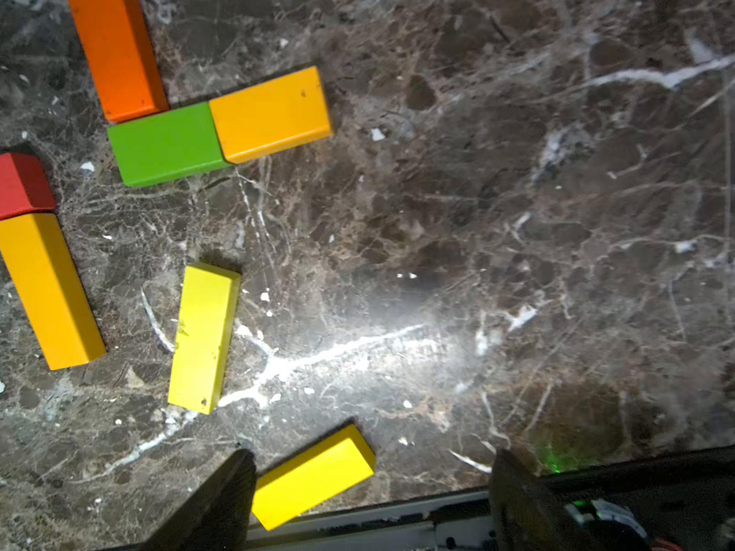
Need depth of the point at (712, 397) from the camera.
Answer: 0.192 m, roughly.
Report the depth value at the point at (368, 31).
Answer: That's 0.168 m.
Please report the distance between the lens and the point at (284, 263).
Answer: Maybe 0.195 m.
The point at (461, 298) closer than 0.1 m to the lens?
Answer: No
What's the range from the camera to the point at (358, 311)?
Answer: The depth is 0.198 m.
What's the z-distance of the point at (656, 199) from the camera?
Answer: I'd estimate 0.174 m.
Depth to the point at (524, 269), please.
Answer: Roughly 0.186 m.
